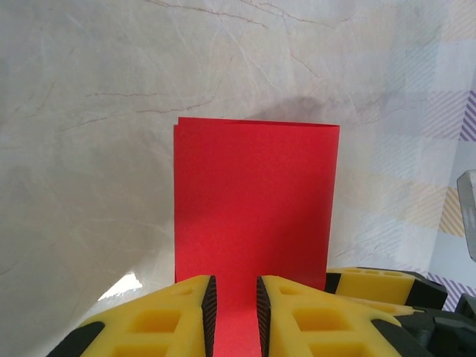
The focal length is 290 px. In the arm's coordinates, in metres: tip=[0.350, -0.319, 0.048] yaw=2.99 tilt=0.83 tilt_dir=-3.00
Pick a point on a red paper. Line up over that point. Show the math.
Red paper: at (255, 180)
Going straight down, the gripper lands at: (185, 261)
Offset right in the picture ~ 0.033 m
Offset up in the picture ~ 0.026 m
Picture right, in the arm's axes = (cos(yaw), sin(yaw)) = (cos(2.99), sin(2.99)) = (-0.989, 0.151)
Picture up, in the arm's axes = (-sin(yaw), cos(yaw)) = (-0.151, -0.989)
Move = offset right * picture right + offset up * picture up = 0.033 * (-0.989, 0.151) + 0.026 * (-0.151, -0.989) = (-0.037, -0.021) m
Target = tip + move = (0.350, -0.319) + (-0.037, -0.021) = (0.313, -0.340) m
Length of the move = sqrt((-0.037)**2 + (-0.021)**2) = 0.043 m
Already lined up (within 0.02 m)? 0.043 >= 0.02, so no
